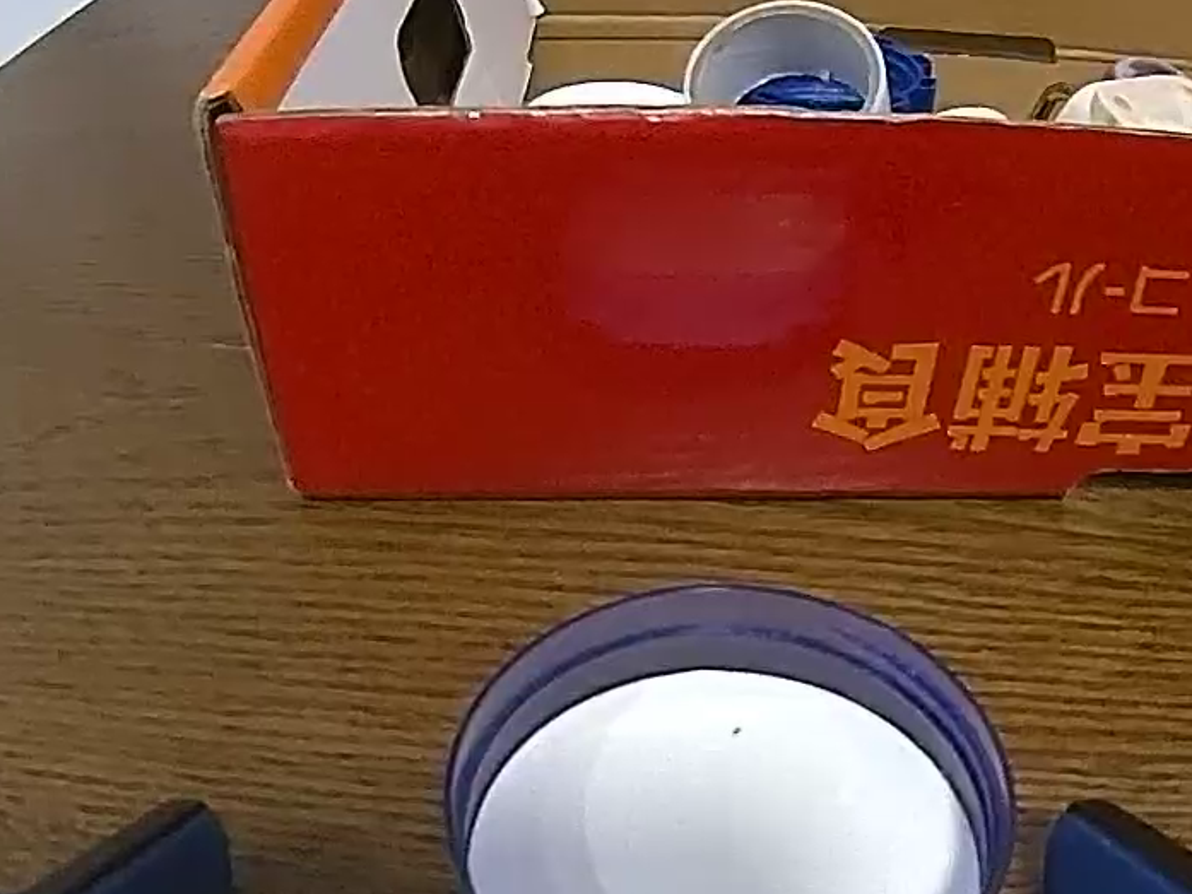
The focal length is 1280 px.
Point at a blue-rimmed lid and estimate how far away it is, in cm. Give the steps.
Pixel: (683, 725)
Edge pixels: (450, 841), (1009, 841)
Size in pixels = 1009 − 450 = 559 px
Physical size ≈ 6.8 cm
Depth = focal length × physical size ÷ size in pixels = 1280 × 6.8 ÷ 559 = 15.6 cm
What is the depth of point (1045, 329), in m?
0.19
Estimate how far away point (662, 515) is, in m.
0.21
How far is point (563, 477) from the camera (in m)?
0.21
